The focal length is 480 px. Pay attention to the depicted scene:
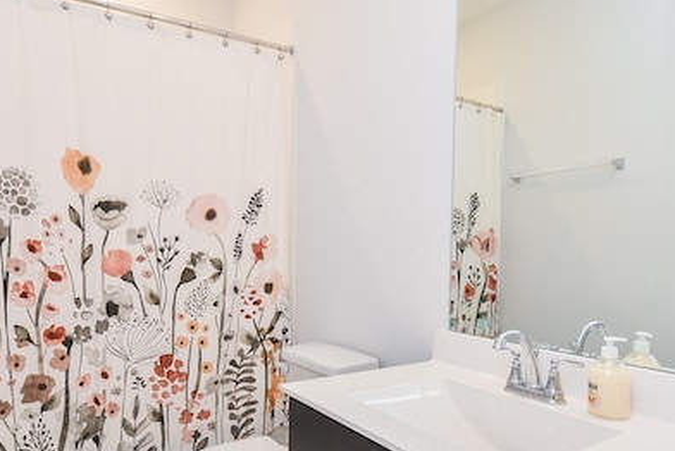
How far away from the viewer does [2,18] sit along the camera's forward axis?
1770 mm

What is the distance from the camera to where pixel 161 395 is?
1952 mm

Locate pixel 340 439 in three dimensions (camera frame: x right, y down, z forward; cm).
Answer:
(1, 46, 99)

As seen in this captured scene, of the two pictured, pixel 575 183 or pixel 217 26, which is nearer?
pixel 575 183

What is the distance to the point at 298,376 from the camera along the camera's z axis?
183cm

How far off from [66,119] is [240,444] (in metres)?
1.39

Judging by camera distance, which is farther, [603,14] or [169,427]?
[169,427]

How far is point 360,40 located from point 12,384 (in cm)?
180

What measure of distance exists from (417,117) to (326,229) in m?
0.66

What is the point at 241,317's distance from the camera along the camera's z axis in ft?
7.06

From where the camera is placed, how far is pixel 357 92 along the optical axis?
1.89 meters

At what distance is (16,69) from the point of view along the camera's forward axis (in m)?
1.78

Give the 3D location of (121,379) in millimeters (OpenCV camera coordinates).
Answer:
(-872, 625, 1882)

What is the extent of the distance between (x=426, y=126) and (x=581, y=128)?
19.1 inches

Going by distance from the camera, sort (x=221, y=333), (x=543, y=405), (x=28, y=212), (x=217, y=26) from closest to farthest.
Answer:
(x=543, y=405)
(x=28, y=212)
(x=221, y=333)
(x=217, y=26)

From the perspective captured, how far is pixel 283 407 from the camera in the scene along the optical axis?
2.18 meters

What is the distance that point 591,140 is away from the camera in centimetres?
117

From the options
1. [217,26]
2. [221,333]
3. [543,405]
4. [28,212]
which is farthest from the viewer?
[217,26]

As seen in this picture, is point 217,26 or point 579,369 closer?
point 579,369

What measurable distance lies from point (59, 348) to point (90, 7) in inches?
51.5

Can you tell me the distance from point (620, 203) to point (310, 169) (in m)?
1.34

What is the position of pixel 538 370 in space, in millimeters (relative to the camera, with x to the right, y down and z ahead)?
(478, 350, 1137)

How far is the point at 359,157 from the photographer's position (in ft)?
6.14
